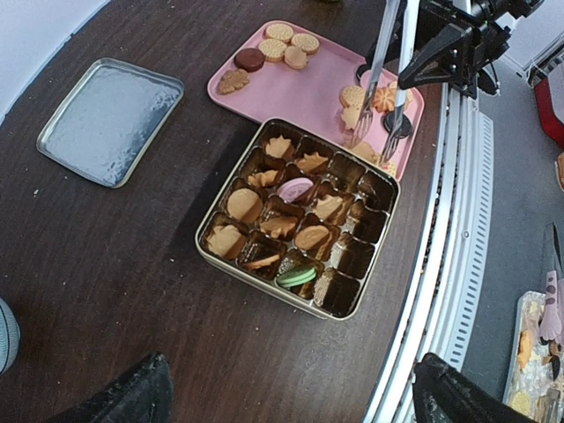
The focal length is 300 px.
Query: what's the x/y/z offset of the tan cookie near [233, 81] from the fingertips in m? camera axes: x right, y down, z forward
Result: (-0.082, -0.253, 0.298)
Query: Measured from the gripper fingertips, where does the square silver metal lid sit? Use m and the camera axes x right, y down, z forward, and give x, y, z.
Result: (-0.271, -0.175, 0.256)
